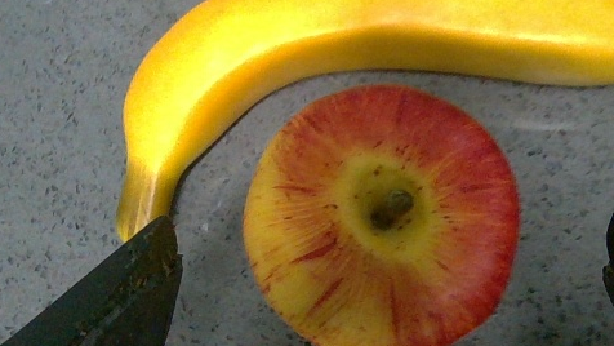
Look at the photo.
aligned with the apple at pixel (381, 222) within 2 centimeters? Yes.
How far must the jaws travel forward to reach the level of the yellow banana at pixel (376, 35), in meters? ~0.081 meters.
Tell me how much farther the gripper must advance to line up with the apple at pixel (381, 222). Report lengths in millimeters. ~11 millimeters.
